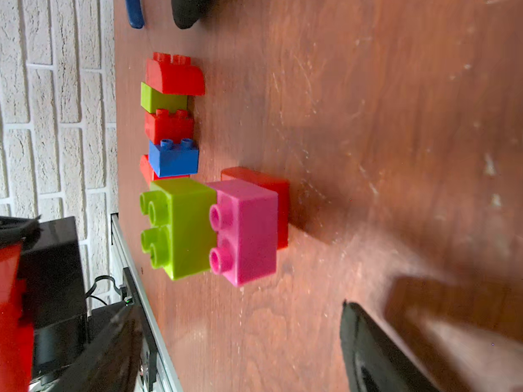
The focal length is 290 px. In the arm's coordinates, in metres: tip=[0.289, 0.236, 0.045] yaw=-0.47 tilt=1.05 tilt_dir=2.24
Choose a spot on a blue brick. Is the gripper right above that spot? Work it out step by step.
Blue brick: at (174, 159)
Going straight down, the gripper lands at: (324, 288)
Offset right in the image ≈ -0.132 m
Offset up in the image ≈ 0.039 m
Image right, in the arm's axes = (cos(yaw), sin(yaw)) = (cos(-0.47), sin(-0.47)) = (0.892, -0.453)
Image up, in the arm's axes = (-sin(yaw), cos(yaw)) = (0.453, 0.892)
Move = offset right × image right + offset up × image up = -0.132 × (0.892, -0.453) + 0.039 × (0.453, 0.892) = (-0.100, 0.095) m
Goal = tip + move = (0.289, 0.236) + (-0.100, 0.095) = (0.189, 0.331) m
Length of the move = √((-0.100)² + 0.095²) = 0.138 m
Lined up (within 0.02 m)? 0.138 ≥ 0.02, so no
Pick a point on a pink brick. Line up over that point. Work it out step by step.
Pink brick: at (247, 230)
Going straight down, the gripper lands at: (324, 288)
Offset right in the image ≈ -0.010 m
Offset up in the image ≈ 0.025 m
Image right, in the arm's axes = (cos(yaw), sin(yaw)) = (cos(-0.47), sin(-0.47)) = (0.892, -0.453)
Image up, in the arm's axes = (-sin(yaw), cos(yaw)) = (0.453, 0.892)
Move = offset right × image right + offset up × image up = -0.010 × (0.892, -0.453) + 0.025 × (0.453, 0.892) = (0.002, 0.027) m
Goal = tip + move = (0.289, 0.236) + (0.002, 0.027) = (0.291, 0.263) m
Length of the move = √(0.002² + 0.027²) = 0.027 m
Lined up already (within 0.02 m)? 0.027 ≥ 0.02, so no
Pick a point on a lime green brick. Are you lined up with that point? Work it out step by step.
Lime green brick: at (180, 225)
Going straight down, the gripper lands at: (324, 288)
Offset right in the image ≈ -0.027 m
Offset up in the image ≈ 0.025 m
Image right, in the arm's axes = (cos(yaw), sin(yaw)) = (cos(-0.47), sin(-0.47)) = (0.892, -0.453)
Image up, in the arm's axes = (-sin(yaw), cos(yaw)) = (0.453, 0.892)
Move = offset right × image right + offset up × image up = -0.027 × (0.892, -0.453) + 0.025 × (0.453, 0.892) = (-0.013, 0.035) m
Goal = tip + move = (0.289, 0.236) + (-0.013, 0.035) = (0.276, 0.271) m
Length of the move = √((-0.013)² + 0.035²) = 0.037 m
Lined up (within 0.02 m)? 0.037 ≥ 0.02, so no
